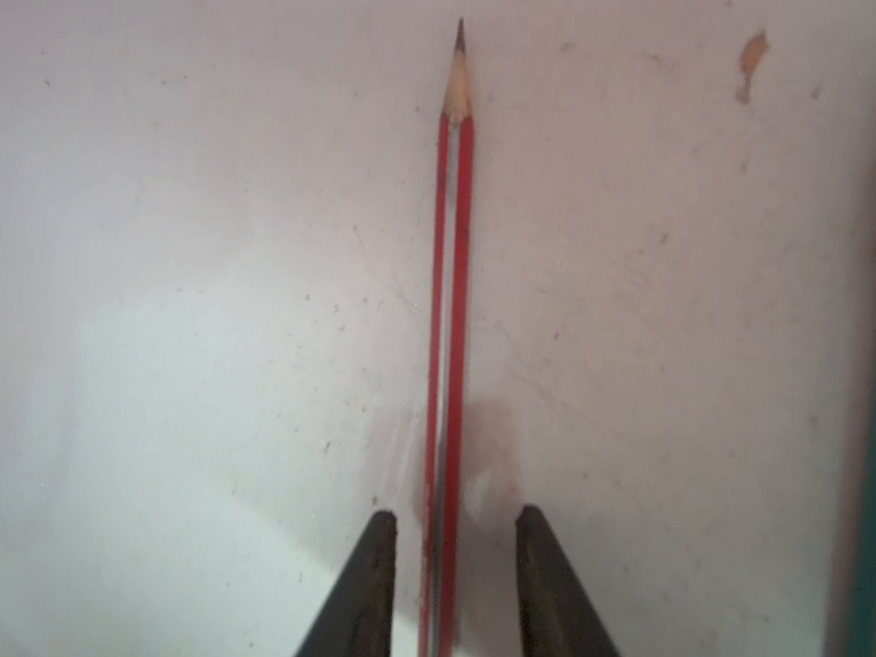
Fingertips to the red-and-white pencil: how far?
Estimated at 8 centimetres.
